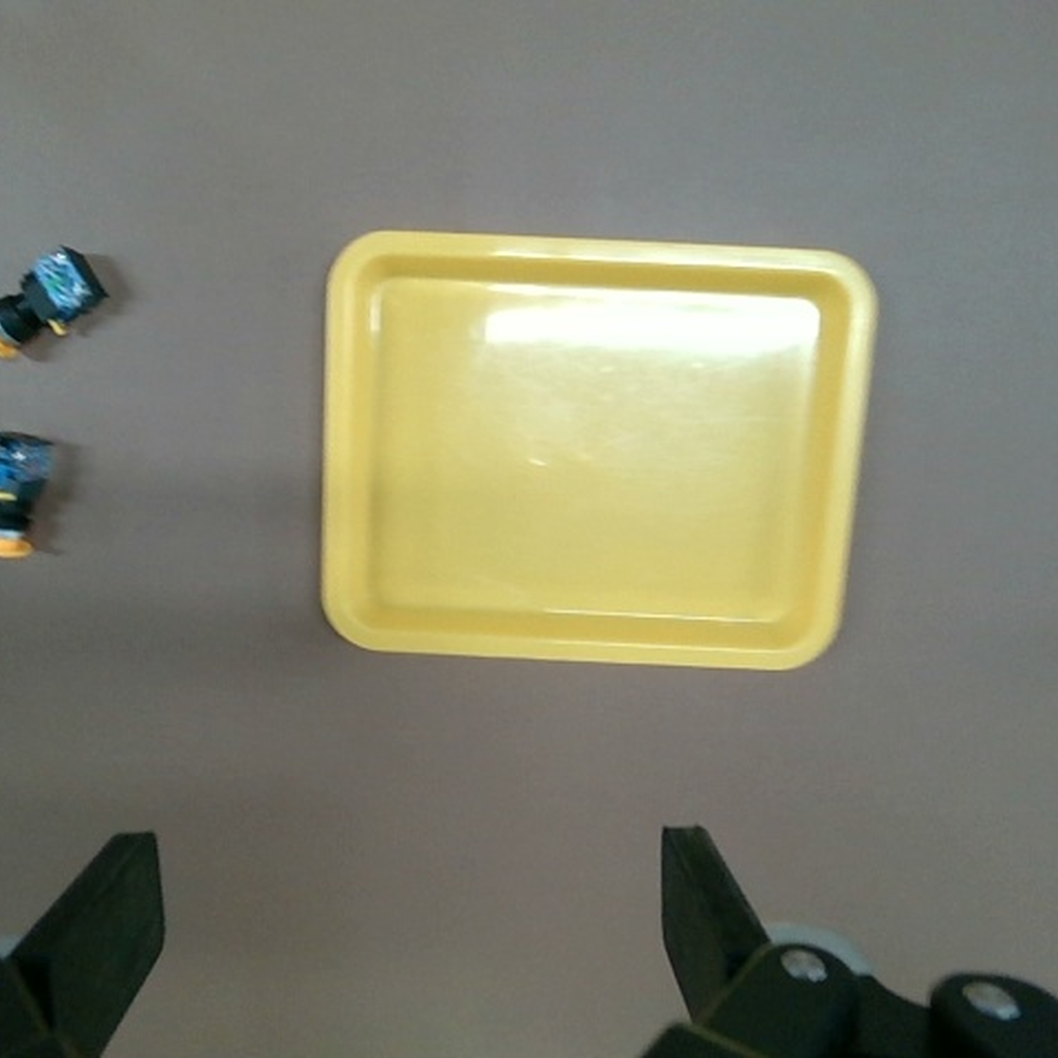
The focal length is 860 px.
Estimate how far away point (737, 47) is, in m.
0.52
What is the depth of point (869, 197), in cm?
52.7
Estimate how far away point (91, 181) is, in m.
0.54
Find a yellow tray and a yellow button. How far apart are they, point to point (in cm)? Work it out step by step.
Yellow tray: at (596, 452), depth ≈ 55.9 cm
Yellow button: at (34, 298), depth ≈ 52.7 cm
Gap across the image ≈ 36.6 cm
Depth gap = 55.9 - 52.7 = 3.2 cm
Total distance = √(gap across the image² + depth gap²) = √(36.6² + 3.2²) = 36.7 cm
